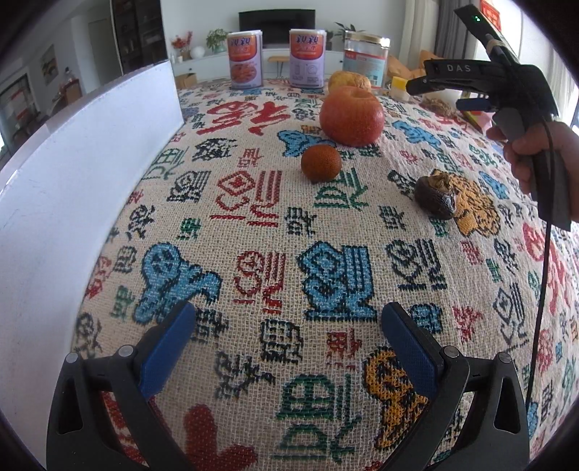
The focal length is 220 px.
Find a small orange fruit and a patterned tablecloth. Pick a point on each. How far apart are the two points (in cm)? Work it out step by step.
Small orange fruit: at (321, 162), depth ≈ 15.9 cm
Patterned tablecloth: at (253, 225), depth ≈ 15.0 cm
Offset across the image ≈ 6.8 cm
Depth offset = 15.9 - 15.0 = 0.9 cm
Distance = sqrt(offset across the image^2 + depth offset^2) = sqrt(6.8^2 + 0.9^2) = 6.9 cm
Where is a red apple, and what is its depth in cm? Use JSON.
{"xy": [351, 116], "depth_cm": 18.0}
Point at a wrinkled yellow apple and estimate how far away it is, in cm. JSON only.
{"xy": [349, 80], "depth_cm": 26.5}
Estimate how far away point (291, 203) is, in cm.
16.1
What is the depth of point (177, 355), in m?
0.08
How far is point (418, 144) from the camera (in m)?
0.23
